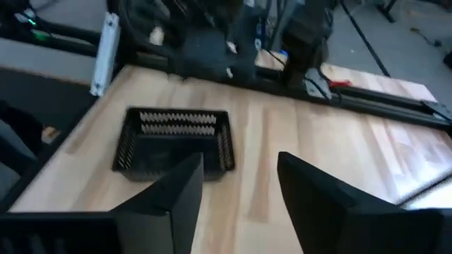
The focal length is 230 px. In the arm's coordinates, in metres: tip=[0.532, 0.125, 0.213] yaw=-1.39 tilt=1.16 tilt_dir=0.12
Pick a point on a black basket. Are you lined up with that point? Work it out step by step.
Black basket: at (165, 134)
Where the gripper would land if lowered straight down: below the image
Offset right in the image ≈ -0.081 m
Offset up in the image ≈ 0.197 m
Image right, in the arm's axes = (cos(yaw), sin(yaw)) = (cos(-1.39), sin(-1.39)) = (0.180, -0.984)
Image up, in the arm's axes = (-sin(yaw), cos(yaw)) = (0.984, 0.180)
Move = offset right · image right + offset up · image up = -0.081 · (0.180, -0.984) + 0.197 · (0.984, 0.180) = (0.179, 0.115) m
Target = tip + move = (0.532, 0.125) + (0.179, 0.115) = (0.711, 0.240) m
Length of the move = √(0.179² + 0.115²) = 0.213 m
Lined up (within 0.02 m)? 0.213 ≥ 0.02, so no
